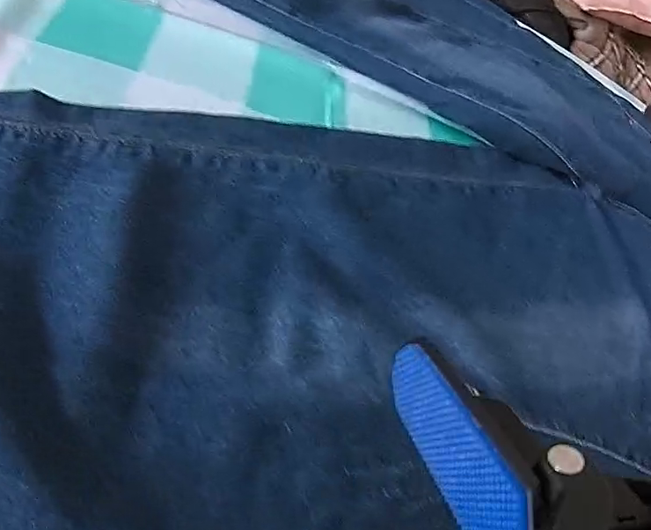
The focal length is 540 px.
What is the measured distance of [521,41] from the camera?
493 millimetres

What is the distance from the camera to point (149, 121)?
22.4cm

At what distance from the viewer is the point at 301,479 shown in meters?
0.176

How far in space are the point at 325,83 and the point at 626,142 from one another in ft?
1.160

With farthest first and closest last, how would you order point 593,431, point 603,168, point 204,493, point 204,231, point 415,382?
point 603,168
point 593,431
point 204,231
point 204,493
point 415,382

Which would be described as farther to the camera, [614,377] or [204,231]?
[614,377]

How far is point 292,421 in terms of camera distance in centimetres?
18.6

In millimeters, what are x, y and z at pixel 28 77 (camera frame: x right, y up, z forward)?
(-133, 85, 209)

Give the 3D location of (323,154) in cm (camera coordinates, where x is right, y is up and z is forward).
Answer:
(0.0, 5.3, 26.1)

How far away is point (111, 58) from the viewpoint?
0.238 m

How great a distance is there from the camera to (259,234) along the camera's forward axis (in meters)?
0.221

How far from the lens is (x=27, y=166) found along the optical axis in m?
0.184

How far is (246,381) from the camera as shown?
0.185 m

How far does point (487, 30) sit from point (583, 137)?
0.150m

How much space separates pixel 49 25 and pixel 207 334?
181 millimetres

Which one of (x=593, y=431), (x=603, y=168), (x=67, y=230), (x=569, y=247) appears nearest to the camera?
(x=67, y=230)

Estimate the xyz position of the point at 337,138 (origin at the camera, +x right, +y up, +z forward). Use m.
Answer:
(0.007, 0.063, 0.272)

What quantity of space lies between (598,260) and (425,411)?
28.1 centimetres

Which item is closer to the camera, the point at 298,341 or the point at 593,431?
the point at 298,341

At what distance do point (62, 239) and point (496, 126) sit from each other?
0.276 metres

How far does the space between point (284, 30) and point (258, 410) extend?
0.768 feet

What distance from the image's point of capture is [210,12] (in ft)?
0.968
